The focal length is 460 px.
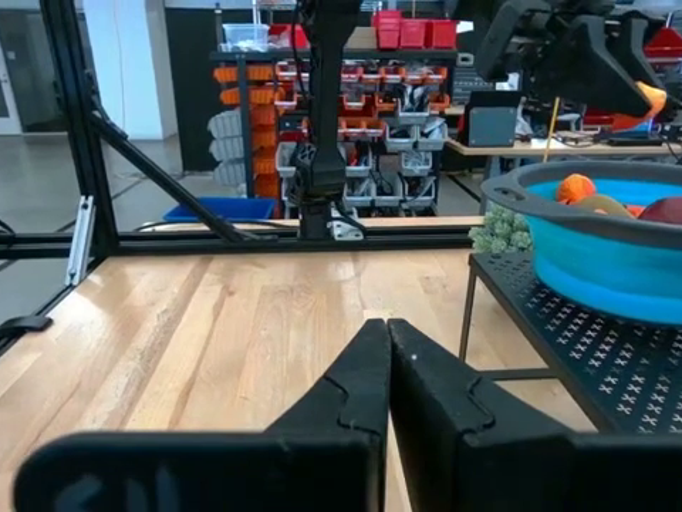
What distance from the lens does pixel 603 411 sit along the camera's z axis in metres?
0.24

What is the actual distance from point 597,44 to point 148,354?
517 mm

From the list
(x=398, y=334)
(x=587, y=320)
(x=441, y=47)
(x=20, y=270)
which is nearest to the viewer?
(x=398, y=334)

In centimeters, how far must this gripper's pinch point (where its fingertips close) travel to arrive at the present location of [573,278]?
25.3

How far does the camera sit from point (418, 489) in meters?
0.08

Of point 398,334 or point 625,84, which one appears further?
point 625,84

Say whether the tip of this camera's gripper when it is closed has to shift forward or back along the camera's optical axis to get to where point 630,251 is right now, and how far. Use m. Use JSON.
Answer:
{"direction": "forward", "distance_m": 0.161}

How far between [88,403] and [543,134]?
2.75 meters

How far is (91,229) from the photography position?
2.438ft

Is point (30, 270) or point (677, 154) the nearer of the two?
point (677, 154)

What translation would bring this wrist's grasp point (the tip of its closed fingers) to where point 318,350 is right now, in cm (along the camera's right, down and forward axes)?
(-3.5, 8.9, 42.0)

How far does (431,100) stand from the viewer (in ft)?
7.89

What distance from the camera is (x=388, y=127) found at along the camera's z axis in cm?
242.9

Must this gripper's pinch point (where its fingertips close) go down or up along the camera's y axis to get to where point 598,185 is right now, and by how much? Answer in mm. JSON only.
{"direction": "up", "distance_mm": 83}

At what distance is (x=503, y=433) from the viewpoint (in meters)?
0.06

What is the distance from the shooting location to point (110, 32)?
15.378 ft

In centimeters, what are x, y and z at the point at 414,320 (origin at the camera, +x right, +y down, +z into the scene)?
(9.3, 8.3, 59.0)

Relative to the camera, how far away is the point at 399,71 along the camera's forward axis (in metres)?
2.37

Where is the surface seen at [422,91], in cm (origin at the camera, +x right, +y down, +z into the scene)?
(41.9, -84.1, 236.7)

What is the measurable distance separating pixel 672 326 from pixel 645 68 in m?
0.19

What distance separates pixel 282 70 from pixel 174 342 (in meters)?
2.64

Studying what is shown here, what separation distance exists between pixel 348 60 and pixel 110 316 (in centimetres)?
213.9

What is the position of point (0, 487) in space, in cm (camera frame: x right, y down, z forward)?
(-26.6, 18.1, 35.3)

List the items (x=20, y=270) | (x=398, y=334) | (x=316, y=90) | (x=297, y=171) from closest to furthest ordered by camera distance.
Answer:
(x=398, y=334)
(x=316, y=90)
(x=297, y=171)
(x=20, y=270)

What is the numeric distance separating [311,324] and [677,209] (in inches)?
16.03

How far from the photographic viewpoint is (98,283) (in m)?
0.69

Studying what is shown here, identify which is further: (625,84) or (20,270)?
(20,270)
